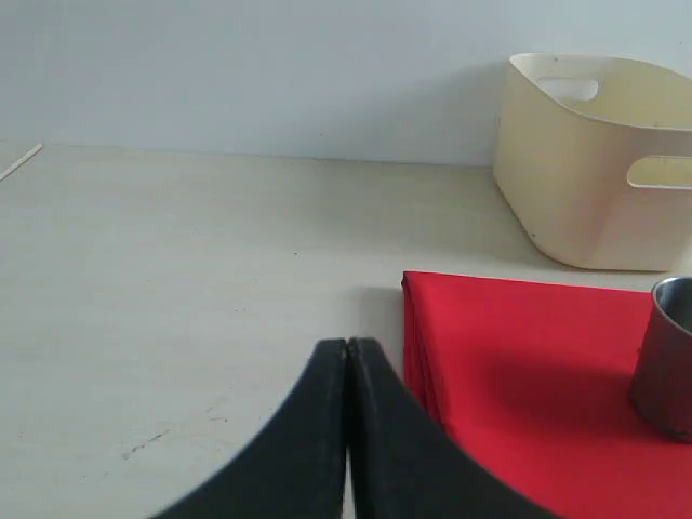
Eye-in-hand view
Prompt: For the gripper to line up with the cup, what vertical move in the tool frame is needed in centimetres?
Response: down 11.3

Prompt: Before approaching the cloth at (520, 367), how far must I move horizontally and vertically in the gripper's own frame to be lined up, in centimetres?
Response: right 11.4 / down 13.2

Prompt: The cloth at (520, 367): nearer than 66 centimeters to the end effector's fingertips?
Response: yes

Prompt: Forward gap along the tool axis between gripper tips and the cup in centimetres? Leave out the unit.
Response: 15.7

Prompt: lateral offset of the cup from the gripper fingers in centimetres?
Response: right 17.9

